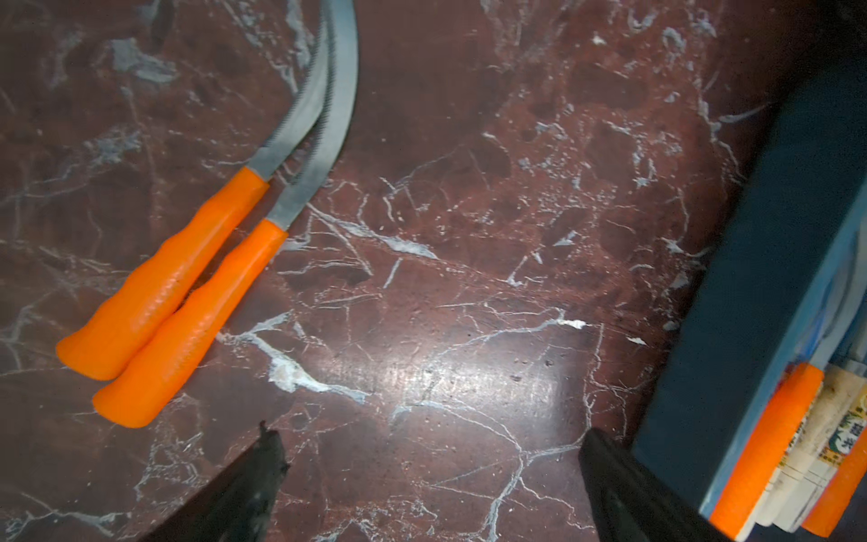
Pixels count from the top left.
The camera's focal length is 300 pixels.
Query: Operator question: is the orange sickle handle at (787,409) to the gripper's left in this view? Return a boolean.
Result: False
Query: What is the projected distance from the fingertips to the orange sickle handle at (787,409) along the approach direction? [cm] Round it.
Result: 8
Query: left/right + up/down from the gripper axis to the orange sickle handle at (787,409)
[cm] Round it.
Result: 24 right / 8 down
